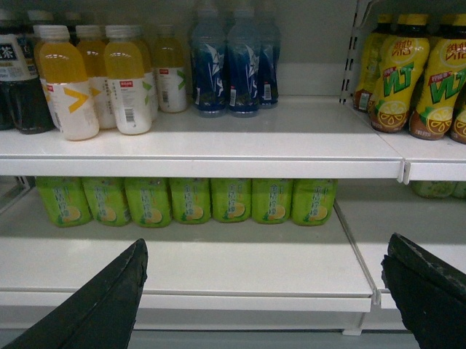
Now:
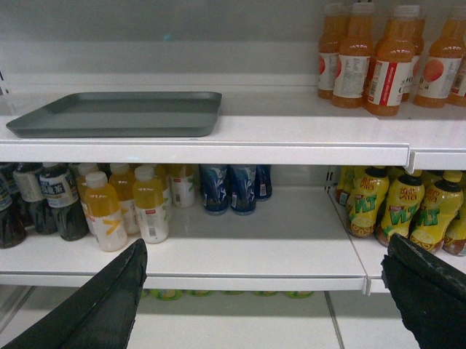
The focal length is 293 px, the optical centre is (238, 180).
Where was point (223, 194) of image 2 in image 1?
[220, 88]
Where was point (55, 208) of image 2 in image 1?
[5, 82]
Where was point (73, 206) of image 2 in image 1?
[31, 85]
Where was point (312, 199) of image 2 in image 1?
[326, 107]
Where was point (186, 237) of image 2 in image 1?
[174, 131]
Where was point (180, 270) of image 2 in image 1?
[164, 154]
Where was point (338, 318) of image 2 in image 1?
[359, 244]
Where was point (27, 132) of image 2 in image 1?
out of view
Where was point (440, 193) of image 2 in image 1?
out of view
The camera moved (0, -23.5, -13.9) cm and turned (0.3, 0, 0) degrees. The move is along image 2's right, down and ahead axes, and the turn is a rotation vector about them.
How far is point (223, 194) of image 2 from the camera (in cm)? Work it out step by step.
Same point in image 1: (220, 88)
Lens distortion: small
With the camera's turn undone = (220, 88) rotated by (-0.3, 0, 0) degrees = (220, 90)
Shift in y = 90 - 194 = -104 px
Pixels from centre = 90 - 180 = -90 px
Depth = (focal length · move down - pixels from centre · move ahead) / shift = (293 · (-23.5) - (-90) · (-13.9)) / (-104) = (-6885.5 - 1251) / (-104) = -8136.5 / (-104) = 78.2 cm
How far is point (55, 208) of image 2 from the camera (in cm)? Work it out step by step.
Same point in image 1: (5, 82)
Lens distortion: small
With the camera's turn undone = (5, 82) rotated by (-0.3, 0, 0) degrees = (5, 84)
Shift in y = 84 - 208 = -124 px
Pixels from centre = 84 - 180 = -96 px
Depth = (focal length · move down - pixels from centre · move ahead) / shift = (293 · (-23.5) - (-96) · (-13.9)) / (-124) = (-6885.5 - 1334.4) / (-124) = -8219.9 / (-124) = 66.3 cm
